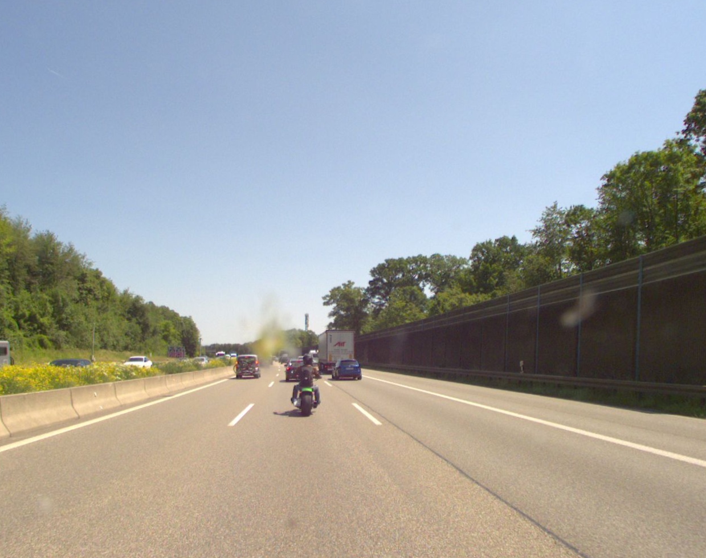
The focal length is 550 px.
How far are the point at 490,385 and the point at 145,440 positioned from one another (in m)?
23.0

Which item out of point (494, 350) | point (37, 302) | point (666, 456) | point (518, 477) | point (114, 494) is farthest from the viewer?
point (37, 302)

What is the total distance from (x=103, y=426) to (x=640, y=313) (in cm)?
1759

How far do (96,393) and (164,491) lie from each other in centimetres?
1073

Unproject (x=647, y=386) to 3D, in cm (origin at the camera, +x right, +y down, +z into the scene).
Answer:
(855, 321, 1693)

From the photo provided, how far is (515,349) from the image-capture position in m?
30.3

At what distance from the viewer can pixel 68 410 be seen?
13.2 meters

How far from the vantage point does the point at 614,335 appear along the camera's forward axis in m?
21.3

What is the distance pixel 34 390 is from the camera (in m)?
12.0

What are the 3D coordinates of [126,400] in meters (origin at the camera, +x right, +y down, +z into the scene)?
(-7.74, 4.07, 17.69)

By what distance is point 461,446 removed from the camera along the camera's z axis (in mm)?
9351

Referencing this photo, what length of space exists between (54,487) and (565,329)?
2281 cm

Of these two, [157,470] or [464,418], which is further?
[464,418]

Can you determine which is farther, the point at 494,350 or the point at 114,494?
the point at 494,350

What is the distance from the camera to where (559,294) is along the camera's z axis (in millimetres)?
25993

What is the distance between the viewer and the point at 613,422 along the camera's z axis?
1257 cm

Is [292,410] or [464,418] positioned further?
[292,410]

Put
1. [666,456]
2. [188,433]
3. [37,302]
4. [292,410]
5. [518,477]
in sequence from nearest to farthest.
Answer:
[518,477], [666,456], [188,433], [292,410], [37,302]

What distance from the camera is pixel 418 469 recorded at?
23.9ft

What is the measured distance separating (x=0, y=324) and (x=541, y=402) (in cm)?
6469

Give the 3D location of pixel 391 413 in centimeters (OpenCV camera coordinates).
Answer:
(98, 364, 1482)

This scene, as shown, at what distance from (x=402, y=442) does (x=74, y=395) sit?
9.34 meters

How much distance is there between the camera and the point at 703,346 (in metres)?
16.7
